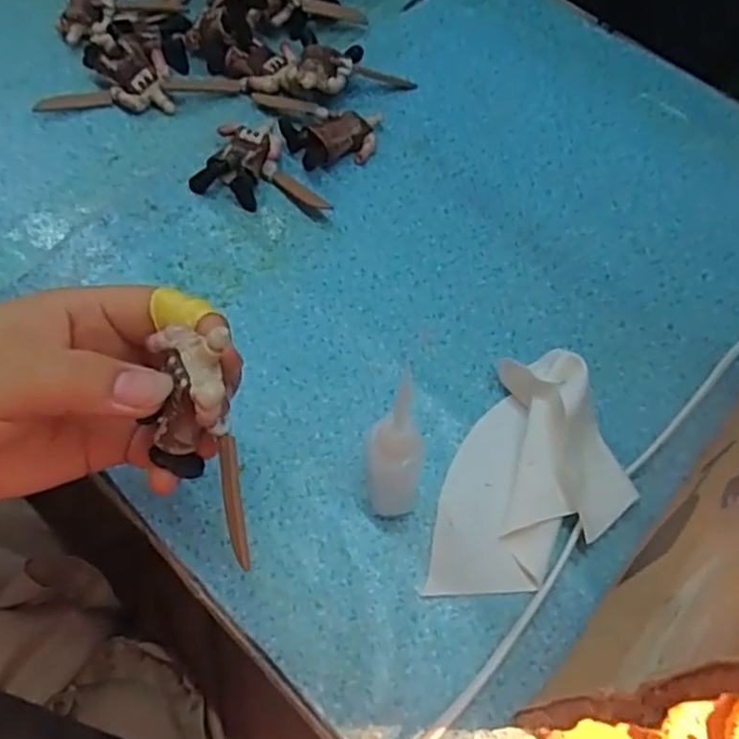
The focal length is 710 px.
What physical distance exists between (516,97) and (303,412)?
0.826ft

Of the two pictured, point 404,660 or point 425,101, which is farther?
point 425,101

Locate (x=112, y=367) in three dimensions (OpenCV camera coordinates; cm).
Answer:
(-8.3, -0.1, 23.1)

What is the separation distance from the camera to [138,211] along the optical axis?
0.398 metres

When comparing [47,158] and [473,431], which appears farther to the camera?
[47,158]

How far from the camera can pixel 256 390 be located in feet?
1.142

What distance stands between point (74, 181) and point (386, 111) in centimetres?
19.0

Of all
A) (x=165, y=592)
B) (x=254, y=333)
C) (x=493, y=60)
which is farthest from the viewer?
(x=165, y=592)

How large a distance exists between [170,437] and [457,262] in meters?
0.205

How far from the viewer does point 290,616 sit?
0.978 ft

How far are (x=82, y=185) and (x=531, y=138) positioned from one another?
0.267 meters

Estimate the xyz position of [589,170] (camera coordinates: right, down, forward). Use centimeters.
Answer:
(13.3, -12.0, 42.2)

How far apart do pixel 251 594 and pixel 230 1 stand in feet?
1.141

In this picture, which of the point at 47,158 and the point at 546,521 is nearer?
the point at 546,521

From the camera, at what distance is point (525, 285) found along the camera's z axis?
38.1 centimetres

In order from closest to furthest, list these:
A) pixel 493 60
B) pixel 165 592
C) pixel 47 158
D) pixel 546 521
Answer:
pixel 546 521
pixel 47 158
pixel 493 60
pixel 165 592

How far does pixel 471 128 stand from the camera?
43.7 centimetres

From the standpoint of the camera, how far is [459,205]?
0.407m

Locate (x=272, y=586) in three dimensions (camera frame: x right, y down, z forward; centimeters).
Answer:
(-4.1, 9.3, 30.4)

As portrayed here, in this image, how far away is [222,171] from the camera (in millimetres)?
398

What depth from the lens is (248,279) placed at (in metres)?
0.378

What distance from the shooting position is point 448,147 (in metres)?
0.430

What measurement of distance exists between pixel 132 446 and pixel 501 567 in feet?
0.536
